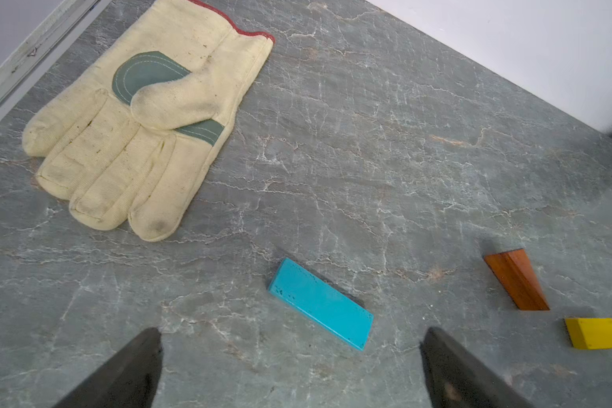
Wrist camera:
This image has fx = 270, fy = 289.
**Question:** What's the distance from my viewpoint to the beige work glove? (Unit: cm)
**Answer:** From where the picture was taken, the beige work glove is about 22.9 centimeters away.

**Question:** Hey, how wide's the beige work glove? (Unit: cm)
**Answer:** The breadth of the beige work glove is about 13.3 centimeters.

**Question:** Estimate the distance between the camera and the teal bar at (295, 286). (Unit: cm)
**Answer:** Relative to the camera, the teal bar at (295, 286) sits at a depth of 22.1 centimeters.

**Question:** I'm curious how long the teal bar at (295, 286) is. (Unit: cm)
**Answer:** The object referred to as the teal bar at (295, 286) is roughly 9.1 centimeters long.

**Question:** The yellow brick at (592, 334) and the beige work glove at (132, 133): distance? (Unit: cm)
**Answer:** The segment joining the yellow brick at (592, 334) and the beige work glove at (132, 133) has a length of 51.1 centimeters.

